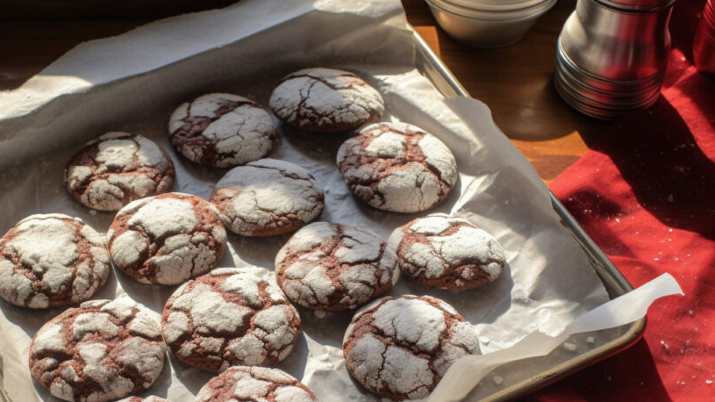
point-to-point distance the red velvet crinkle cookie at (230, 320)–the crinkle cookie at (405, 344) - 9.2 cm.
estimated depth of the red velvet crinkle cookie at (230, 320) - 58.0 cm.
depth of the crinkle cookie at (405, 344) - 56.8 cm.
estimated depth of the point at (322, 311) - 60.3 cm.
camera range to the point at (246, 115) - 66.8 cm.
